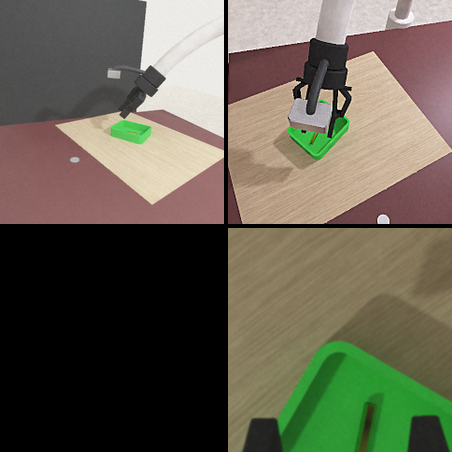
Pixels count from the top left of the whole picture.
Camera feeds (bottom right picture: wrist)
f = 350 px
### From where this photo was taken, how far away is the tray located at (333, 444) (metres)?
0.207 metres

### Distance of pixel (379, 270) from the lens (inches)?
8.3 inches

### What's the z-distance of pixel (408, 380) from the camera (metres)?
0.181 metres

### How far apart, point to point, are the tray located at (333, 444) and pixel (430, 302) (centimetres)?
10.3 centimetres

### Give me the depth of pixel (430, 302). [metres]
0.213 metres

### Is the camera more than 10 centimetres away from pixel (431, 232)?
Yes

